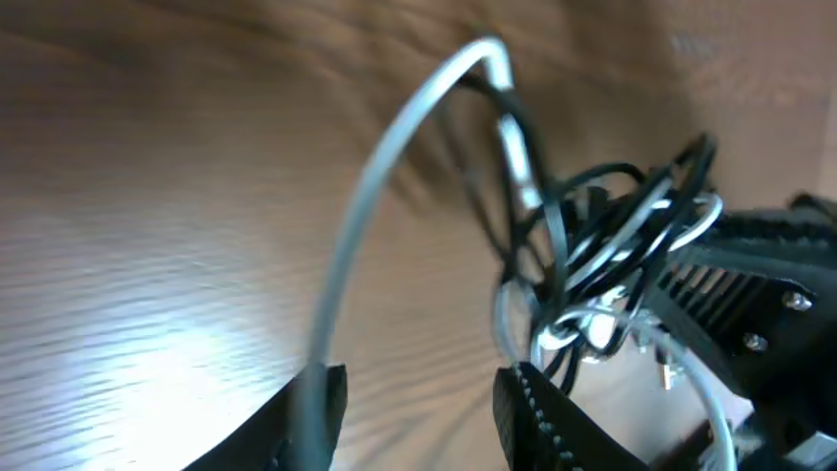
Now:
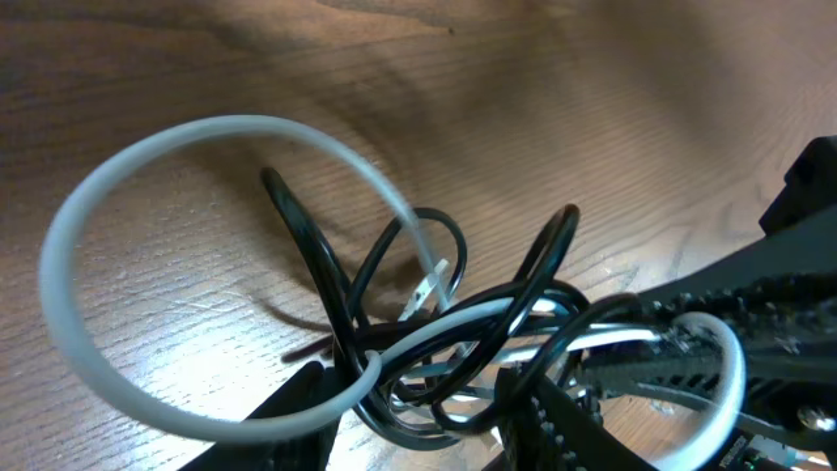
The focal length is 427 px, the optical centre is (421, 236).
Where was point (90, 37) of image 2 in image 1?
[220, 35]
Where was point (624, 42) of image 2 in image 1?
[633, 126]
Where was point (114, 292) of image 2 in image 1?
[183, 261]
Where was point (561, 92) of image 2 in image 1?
[577, 159]
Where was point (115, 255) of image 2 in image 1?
[192, 228]
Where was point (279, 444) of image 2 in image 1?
on the gripper
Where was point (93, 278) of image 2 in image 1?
[169, 244]
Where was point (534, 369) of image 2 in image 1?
on the gripper
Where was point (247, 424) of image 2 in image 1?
on the gripper
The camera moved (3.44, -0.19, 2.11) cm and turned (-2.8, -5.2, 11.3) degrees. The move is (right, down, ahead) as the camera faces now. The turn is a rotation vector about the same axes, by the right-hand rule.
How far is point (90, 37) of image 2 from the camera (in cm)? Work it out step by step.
In image 1: (220, 35)
Lens distortion: small
Without the rotation = (220, 35) rotated by (2.8, 5.2, -11.3) degrees = (225, 57)
Shift in x = 225 - 90 = 135 px
Pixels from centre = 225 - 421 = -196 px
Depth = (focal length · move right - pixels from centre · move ahead) / shift = (427 · 3.44 - (-196) · 2.11) / 135 = (1468.88 - (-413.56)) / 135 = 1882.44 / 135 = 13.9 cm
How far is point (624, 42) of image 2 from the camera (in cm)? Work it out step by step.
In image 1: (633, 126)
Lens distortion: small
Without the rotation = (633, 126) rotated by (2.8, 5.2, -11.3) degrees = (657, 51)
Shift in x = 657 - 624 = 33 px
Pixels from centre = 657 - 421 = 236 px
Depth = (focal length · move right - pixels from centre · move ahead) / shift = (427 · 3.44 - 236 · 2.11) / 33 = (1468.88 - 497.96) / 33 = 970.92 / 33 = 29.4 cm
